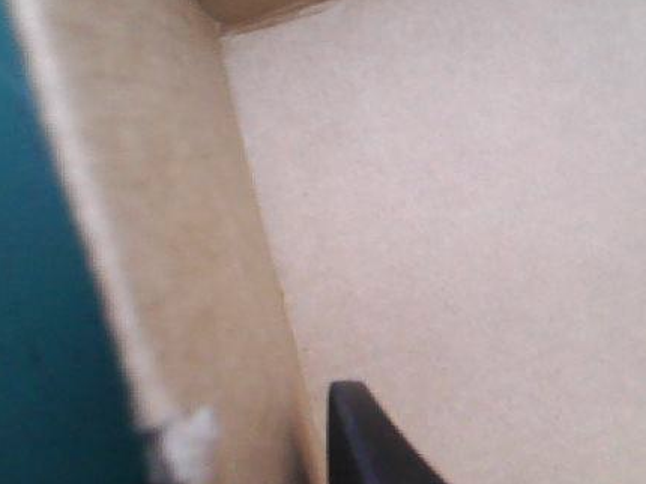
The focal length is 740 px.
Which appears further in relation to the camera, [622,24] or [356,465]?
[622,24]

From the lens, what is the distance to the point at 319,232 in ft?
0.53

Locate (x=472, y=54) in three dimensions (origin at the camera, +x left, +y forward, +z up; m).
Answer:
(-0.031, 0.158, 0.039)

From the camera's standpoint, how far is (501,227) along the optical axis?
16.3 centimetres

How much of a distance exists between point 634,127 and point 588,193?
0.02 metres

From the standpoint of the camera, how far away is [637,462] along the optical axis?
169 mm

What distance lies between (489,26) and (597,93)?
0.087ft

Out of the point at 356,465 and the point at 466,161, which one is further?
the point at 466,161

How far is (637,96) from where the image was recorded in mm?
160

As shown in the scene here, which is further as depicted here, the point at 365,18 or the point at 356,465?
the point at 365,18

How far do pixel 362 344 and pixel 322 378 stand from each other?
1.2 cm

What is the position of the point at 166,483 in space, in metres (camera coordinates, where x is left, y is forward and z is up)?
(0.018, 0.086, -0.028)

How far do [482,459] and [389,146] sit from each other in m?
0.07

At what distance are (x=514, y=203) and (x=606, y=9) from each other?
0.04 meters

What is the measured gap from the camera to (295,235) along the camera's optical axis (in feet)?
0.53

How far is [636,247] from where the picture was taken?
163mm

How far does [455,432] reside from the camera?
0.550 feet

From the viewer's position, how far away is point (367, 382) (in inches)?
6.52

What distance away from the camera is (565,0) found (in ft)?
0.52

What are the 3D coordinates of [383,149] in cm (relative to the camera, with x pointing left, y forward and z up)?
(-1.3, 16.1, 2.0)
